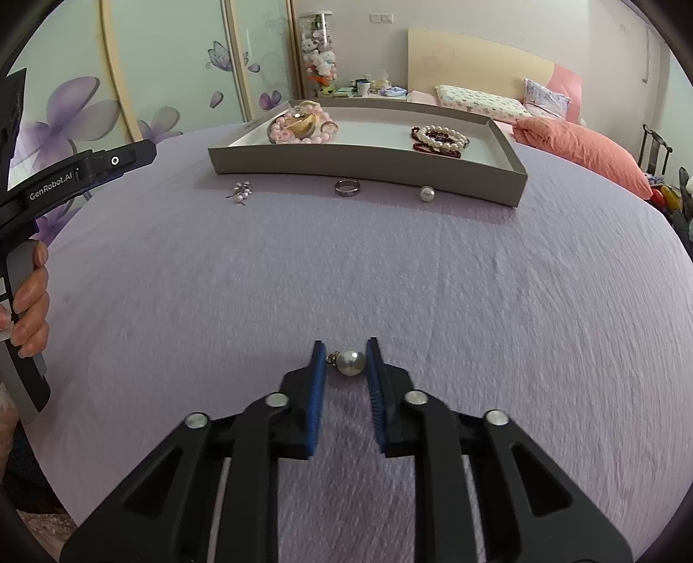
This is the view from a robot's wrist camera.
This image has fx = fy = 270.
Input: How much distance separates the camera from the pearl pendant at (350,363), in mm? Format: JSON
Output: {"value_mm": 118}
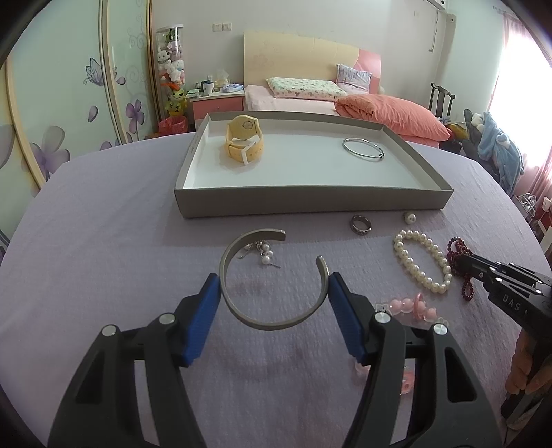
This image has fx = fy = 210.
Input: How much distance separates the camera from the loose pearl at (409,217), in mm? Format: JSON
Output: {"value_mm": 201}
